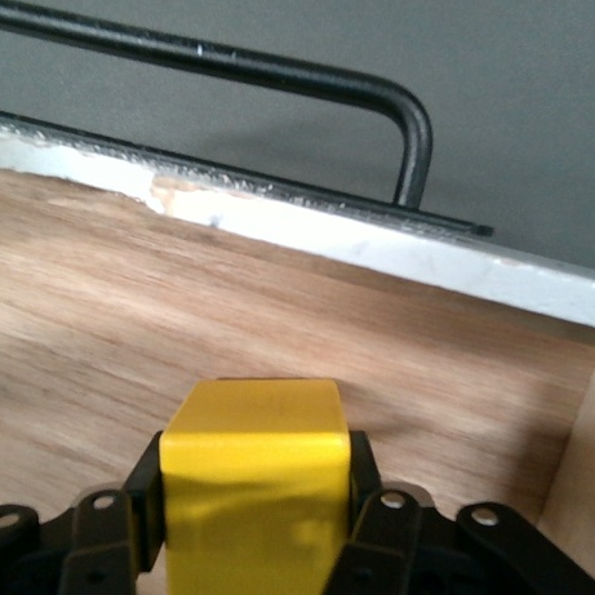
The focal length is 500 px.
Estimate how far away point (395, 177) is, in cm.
27.1
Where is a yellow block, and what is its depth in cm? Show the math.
Location: (252, 449)
Opposite edges: (164, 487), (347, 487)
Size in pixels = 347 − 164 = 183 px
True size ≈ 4.7 cm
Distance = focal length × true size ÷ size in pixels = 500 × 4.7 ÷ 183 = 12.8 cm
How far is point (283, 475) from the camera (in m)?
0.126
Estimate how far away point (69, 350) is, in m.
0.188
